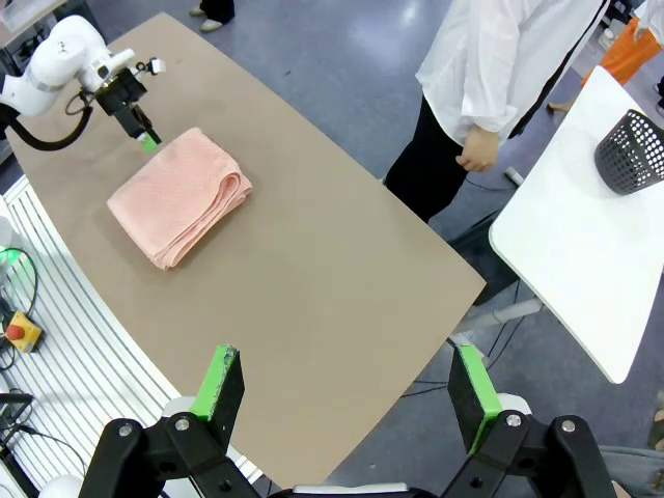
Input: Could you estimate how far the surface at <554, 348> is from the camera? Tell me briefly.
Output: 175.5 centimetres.
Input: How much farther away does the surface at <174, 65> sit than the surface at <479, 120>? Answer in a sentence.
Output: The surface at <174, 65> is farther by 15.5 centimetres.
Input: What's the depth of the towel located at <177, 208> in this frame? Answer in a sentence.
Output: The towel located at <177, 208> sits about 67.2 centimetres away.
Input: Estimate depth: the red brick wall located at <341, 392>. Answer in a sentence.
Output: I don't see a red brick wall.
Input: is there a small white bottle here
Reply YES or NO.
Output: NO
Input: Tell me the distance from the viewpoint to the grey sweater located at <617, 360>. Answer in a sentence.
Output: I'd need a view that shows the grey sweater, and this one doesn't.
